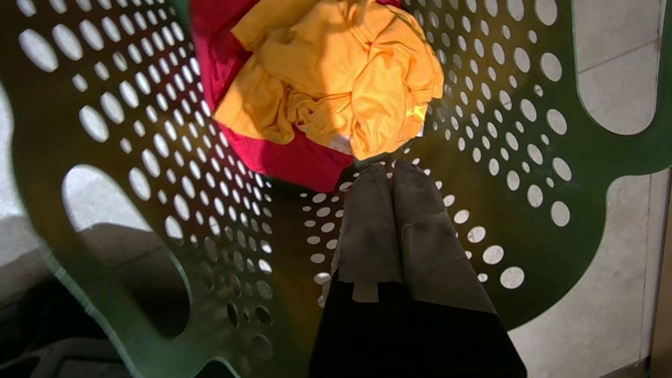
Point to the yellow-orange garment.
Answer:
(336, 70)

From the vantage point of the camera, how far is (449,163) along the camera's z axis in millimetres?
475

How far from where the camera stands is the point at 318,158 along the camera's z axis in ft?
1.60

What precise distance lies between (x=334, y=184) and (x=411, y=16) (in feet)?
0.70

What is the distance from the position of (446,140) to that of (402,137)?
0.177 feet

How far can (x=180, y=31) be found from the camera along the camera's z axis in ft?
1.32

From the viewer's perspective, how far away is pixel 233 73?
17.13 inches

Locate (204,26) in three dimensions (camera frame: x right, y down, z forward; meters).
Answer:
(-0.136, -0.169, 0.427)

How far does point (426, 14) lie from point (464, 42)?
72 mm

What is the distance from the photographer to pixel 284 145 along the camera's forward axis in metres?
0.47

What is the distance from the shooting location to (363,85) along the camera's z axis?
0.45 metres

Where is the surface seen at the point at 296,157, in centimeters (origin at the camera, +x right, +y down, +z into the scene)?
(-4.6, -3.7, 48.4)

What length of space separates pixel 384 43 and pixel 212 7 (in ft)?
0.59

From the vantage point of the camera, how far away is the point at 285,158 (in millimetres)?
483

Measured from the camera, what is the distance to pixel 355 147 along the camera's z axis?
46.8cm
